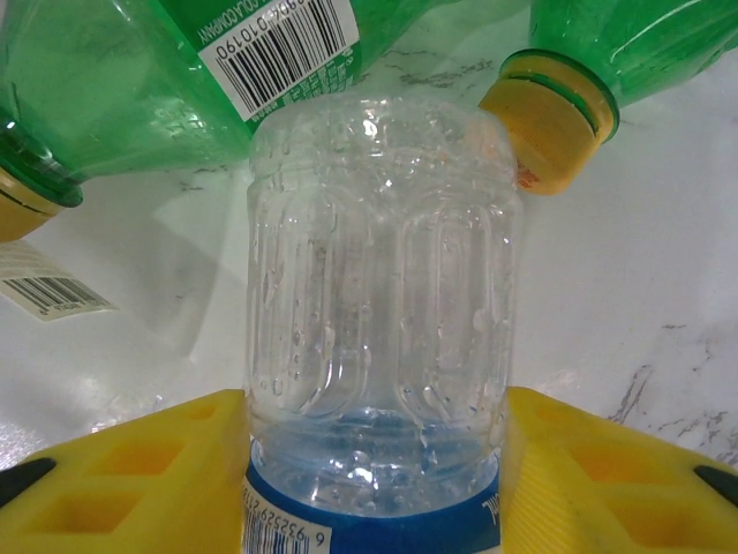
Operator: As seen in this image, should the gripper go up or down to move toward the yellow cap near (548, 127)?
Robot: up
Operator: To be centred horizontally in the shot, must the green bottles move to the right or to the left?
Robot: right
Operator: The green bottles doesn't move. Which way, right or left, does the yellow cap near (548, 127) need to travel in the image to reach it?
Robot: left
